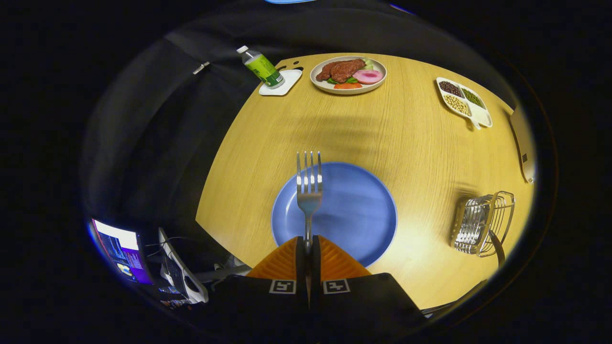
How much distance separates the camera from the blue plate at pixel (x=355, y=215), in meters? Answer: Around 0.251 meters
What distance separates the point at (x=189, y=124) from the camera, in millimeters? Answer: Around 605 millimeters
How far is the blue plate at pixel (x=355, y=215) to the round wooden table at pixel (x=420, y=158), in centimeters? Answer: Around 17.1 centimeters
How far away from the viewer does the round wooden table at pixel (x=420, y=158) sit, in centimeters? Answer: Around 23.4 centimeters
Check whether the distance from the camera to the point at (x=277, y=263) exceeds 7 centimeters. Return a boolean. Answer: True
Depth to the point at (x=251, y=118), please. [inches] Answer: Around 17.5 inches
